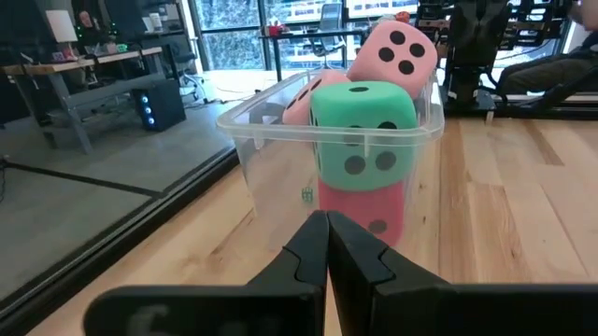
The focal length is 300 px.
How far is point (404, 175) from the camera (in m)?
0.251
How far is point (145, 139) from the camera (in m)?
3.278
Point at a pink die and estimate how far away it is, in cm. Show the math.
Location: (397, 56)
Edges: (364, 43), (427, 78)
Size in the image = √((427 − 364)² + (78 − 43)²) = 72 px
True size ≈ 7.6 cm
Depth = focal length × true size / size in the image = 300 × 7.6 / 72 = 31.7 cm
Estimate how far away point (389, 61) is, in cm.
31.7
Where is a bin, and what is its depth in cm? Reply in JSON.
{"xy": [278, 147], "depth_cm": 25.5}
